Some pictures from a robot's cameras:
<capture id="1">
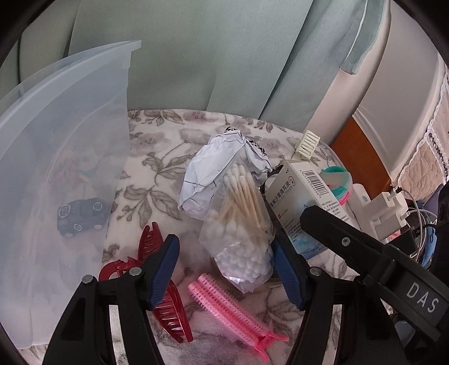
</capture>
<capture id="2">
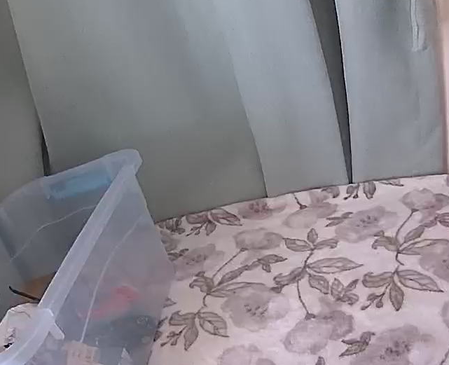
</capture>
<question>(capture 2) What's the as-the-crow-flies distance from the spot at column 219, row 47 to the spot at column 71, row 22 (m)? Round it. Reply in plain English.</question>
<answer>Straight-line distance, the spot at column 219, row 47 to the spot at column 71, row 22: 0.17 m.</answer>
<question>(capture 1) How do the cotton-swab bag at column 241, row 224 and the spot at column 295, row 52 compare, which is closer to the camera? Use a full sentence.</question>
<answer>Out of the cotton-swab bag at column 241, row 224 and the spot at column 295, row 52, closest to the camera is the cotton-swab bag at column 241, row 224.</answer>
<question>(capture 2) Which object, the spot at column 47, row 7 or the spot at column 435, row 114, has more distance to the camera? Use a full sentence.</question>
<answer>Of the spot at column 47, row 7 and the spot at column 435, row 114, the camera is farther from the spot at column 435, row 114.</answer>
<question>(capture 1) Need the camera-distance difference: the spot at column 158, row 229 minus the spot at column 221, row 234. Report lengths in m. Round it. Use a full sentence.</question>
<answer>Seen from the camera, the spot at column 158, row 229 lies further off than the spot at column 221, row 234 by about 0.06 m.</answer>
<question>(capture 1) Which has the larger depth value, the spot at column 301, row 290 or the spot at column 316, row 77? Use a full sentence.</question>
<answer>Checking the spot at column 301, row 290 against the spot at column 316, row 77, the farther from the camera turns out to be the spot at column 316, row 77.</answer>
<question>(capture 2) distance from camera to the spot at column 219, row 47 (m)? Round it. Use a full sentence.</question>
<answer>From the lens, the spot at column 219, row 47 is about 0.47 m away.</answer>
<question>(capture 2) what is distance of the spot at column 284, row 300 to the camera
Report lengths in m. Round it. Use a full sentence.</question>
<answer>The camera is separated from the spot at column 284, row 300 by 0.43 m.</answer>
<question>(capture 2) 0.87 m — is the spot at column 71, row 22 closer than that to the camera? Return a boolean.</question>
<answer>True</answer>
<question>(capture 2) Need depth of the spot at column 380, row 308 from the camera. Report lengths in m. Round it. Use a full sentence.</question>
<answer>The distance between the lens and the spot at column 380, row 308 is 0.37 m.</answer>
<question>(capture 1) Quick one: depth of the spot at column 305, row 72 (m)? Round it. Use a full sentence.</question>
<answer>Measured from the camera, the spot at column 305, row 72 is 0.23 m away.</answer>
